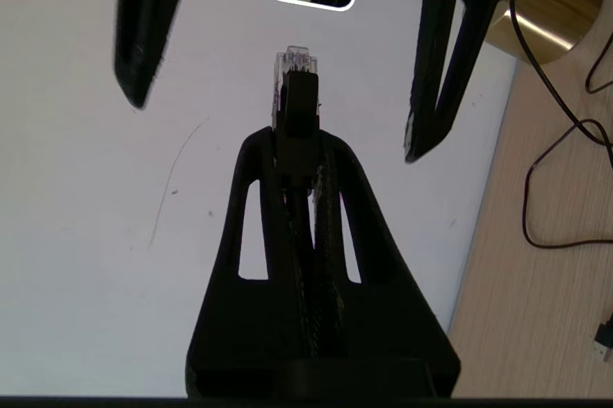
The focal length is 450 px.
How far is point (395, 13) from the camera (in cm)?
59.2
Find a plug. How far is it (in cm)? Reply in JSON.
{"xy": [605, 336], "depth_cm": 37.6}
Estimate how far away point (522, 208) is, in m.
0.522
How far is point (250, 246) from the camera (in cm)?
50.6
